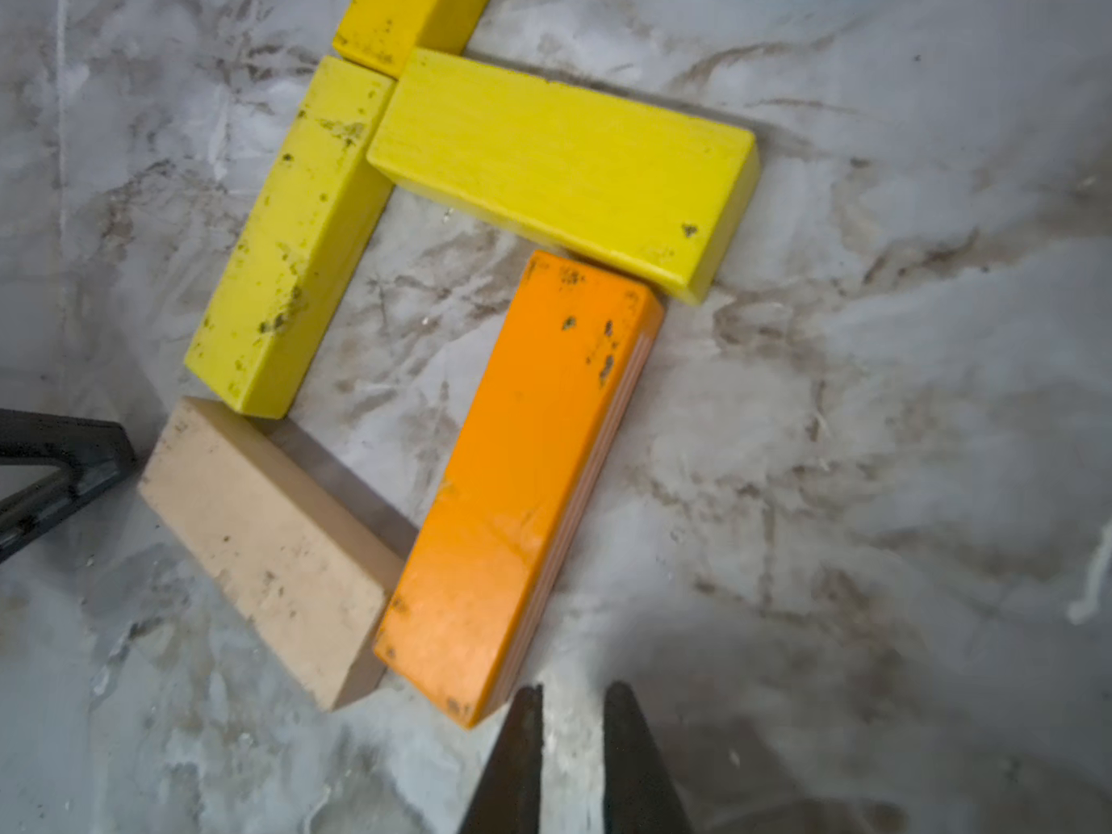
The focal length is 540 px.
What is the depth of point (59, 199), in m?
0.220
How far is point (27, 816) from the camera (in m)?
0.173
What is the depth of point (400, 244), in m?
0.146
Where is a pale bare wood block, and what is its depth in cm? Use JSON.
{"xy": [291, 556], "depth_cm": 12.6}
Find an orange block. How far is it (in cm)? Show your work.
Pixel: (571, 351)
Opposite edges: (429, 698), (603, 270)
Apparent size = √((603 - 429)² + (698 - 270)²) = 462 px
True size ≈ 8.6 cm
Distance from the camera = focal length · true size / apparent size = 540 · 8.6 / 462 = 10.1 cm
